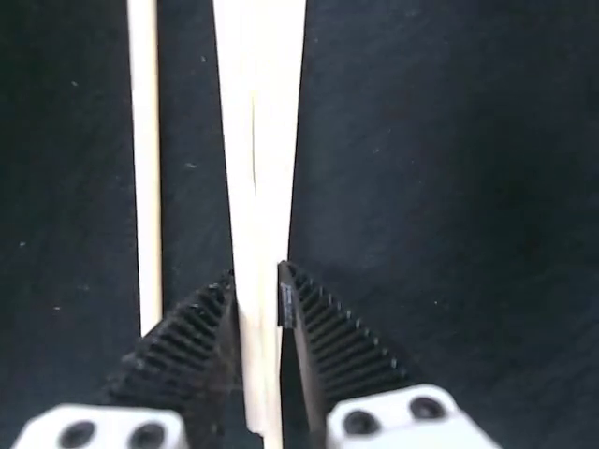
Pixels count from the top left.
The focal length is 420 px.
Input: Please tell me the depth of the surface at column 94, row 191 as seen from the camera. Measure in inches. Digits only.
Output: 4.5
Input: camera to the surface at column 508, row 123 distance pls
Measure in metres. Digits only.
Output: 0.115
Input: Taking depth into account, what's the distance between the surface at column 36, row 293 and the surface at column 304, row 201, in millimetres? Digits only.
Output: 81
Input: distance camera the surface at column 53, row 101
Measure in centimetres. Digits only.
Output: 10.6
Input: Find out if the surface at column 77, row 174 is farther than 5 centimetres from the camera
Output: Yes
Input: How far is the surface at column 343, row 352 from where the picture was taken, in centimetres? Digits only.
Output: 9.4
